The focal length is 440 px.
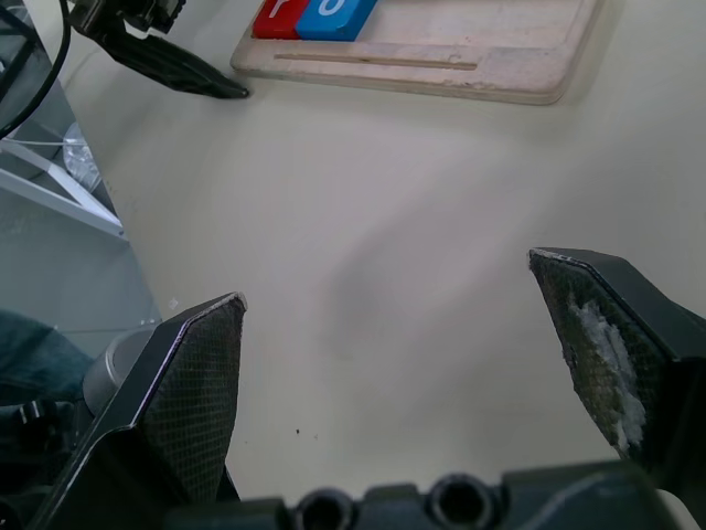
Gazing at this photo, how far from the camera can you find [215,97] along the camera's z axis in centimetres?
24.0

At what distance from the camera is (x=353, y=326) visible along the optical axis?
0.150 metres

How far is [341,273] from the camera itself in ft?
0.523

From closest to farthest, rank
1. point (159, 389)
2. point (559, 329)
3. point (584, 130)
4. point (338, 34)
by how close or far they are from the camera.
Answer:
point (159, 389) < point (559, 329) < point (584, 130) < point (338, 34)

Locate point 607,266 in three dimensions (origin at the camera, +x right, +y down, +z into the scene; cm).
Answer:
(4.5, 0.0, 7.4)

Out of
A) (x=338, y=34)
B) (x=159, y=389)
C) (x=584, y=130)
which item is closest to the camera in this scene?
(x=159, y=389)

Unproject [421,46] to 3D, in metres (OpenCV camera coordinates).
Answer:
(0.029, -0.084, 0.167)

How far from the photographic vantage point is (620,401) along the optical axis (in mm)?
69

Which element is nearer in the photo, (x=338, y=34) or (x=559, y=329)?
(x=559, y=329)

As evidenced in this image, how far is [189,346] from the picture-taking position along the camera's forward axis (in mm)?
74

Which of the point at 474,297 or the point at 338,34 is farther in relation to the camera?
the point at 338,34

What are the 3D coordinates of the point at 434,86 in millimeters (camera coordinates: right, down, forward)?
(32, -66, 160)

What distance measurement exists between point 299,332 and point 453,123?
94mm

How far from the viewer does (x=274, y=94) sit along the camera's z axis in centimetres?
21.6

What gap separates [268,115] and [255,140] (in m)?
0.014

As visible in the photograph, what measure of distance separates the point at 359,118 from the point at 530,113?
0.069 meters

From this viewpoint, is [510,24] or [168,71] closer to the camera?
[510,24]

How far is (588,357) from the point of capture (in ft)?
0.254

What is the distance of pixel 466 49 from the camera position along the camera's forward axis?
15.6cm

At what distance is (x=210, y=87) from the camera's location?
22.0 cm

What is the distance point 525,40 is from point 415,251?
0.263 feet

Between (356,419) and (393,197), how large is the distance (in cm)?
7.8
